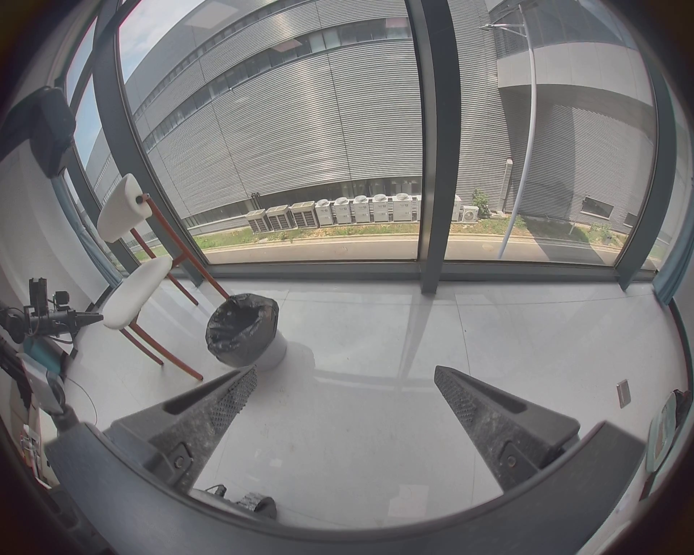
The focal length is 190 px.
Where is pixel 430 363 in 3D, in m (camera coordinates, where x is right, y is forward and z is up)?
(0.289, 0.571, -0.291)

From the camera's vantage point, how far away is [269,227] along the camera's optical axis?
34.80 inches

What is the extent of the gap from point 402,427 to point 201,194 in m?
1.332

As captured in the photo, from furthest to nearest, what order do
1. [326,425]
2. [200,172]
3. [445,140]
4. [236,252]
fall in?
[236,252]
[200,172]
[326,425]
[445,140]

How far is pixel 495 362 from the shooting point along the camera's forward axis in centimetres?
51.1

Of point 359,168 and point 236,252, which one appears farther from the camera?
point 236,252

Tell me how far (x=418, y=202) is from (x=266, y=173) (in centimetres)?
63.2

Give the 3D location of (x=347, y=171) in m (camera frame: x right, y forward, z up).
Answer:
(0.007, 0.643, 0.397)

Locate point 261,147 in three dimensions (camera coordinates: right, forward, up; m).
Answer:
(-0.334, 0.611, 0.515)

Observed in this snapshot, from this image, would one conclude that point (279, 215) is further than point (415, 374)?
Yes

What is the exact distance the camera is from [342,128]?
0.536m

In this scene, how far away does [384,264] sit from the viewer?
88.1 cm

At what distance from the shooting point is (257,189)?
29.40 inches

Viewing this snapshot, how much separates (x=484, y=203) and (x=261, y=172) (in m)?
0.926

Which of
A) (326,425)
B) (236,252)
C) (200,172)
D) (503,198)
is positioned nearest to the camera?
(326,425)

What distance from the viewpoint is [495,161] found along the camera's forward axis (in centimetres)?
49.1

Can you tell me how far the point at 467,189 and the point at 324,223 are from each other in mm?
612

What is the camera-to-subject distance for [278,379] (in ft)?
2.032

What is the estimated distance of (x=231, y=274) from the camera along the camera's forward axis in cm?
108.1

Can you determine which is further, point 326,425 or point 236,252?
point 236,252

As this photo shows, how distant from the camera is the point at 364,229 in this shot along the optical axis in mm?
808

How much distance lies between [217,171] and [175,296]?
39.66 inches

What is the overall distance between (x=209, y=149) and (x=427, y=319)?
3.914 ft
